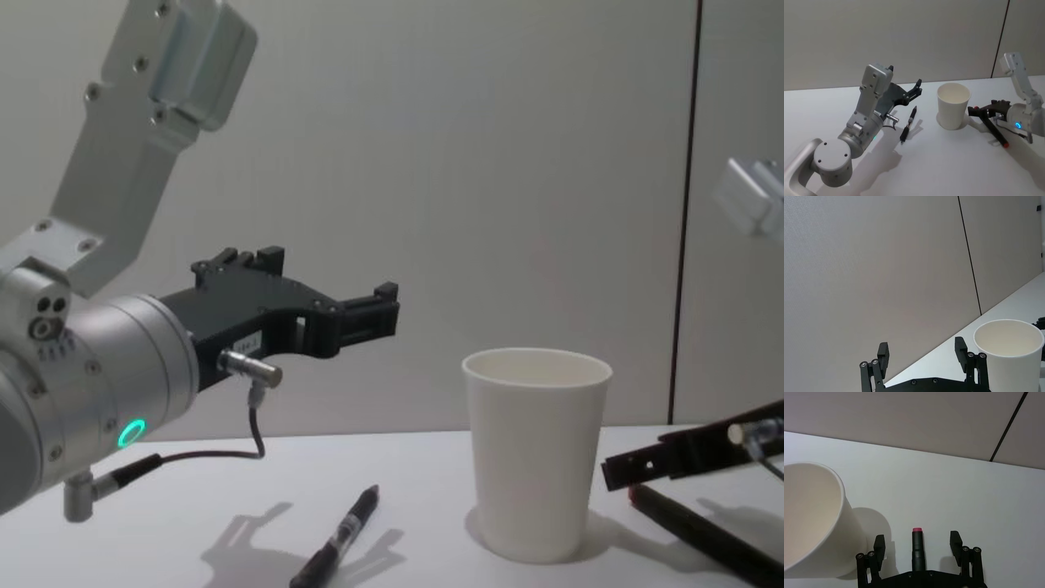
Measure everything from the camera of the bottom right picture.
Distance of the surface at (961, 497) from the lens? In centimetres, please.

About 25.3 centimetres.

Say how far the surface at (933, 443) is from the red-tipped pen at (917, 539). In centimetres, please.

About 16.4 centimetres.

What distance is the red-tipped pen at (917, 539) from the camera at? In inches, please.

About 8.1 inches.

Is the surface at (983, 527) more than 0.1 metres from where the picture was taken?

Yep.

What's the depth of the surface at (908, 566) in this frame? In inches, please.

About 7.8 inches.

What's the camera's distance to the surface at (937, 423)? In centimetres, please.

About 24.3 centimetres.

